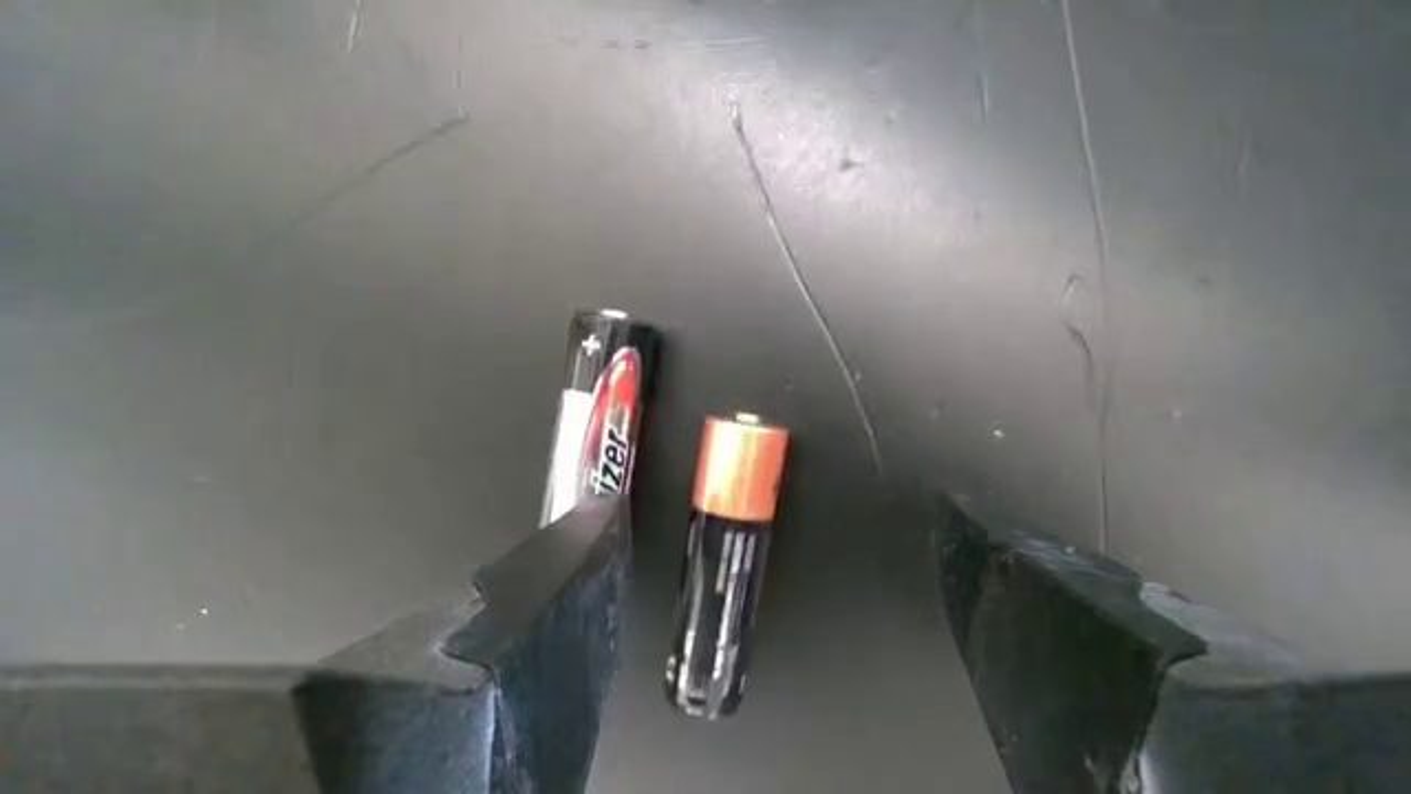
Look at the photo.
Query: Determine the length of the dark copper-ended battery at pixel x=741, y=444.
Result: approximately 5.3 centimetres
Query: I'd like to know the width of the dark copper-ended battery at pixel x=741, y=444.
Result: approximately 1.4 centimetres
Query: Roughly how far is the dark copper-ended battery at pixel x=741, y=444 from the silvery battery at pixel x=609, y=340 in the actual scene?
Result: approximately 2.9 centimetres
